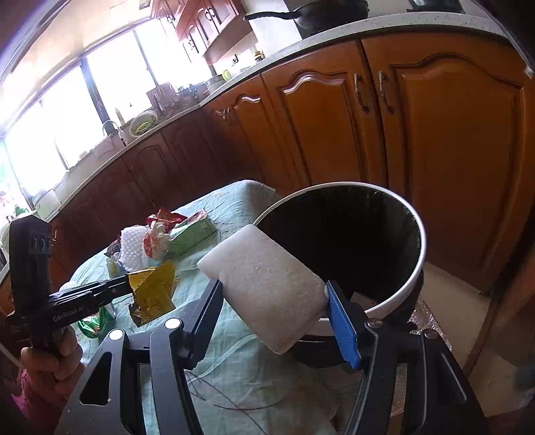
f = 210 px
The estimated width of the white foam block is 0.051m.
The distance from the camera to the white foam block is 0.119m.
The bin is at a depth of 0.149m.
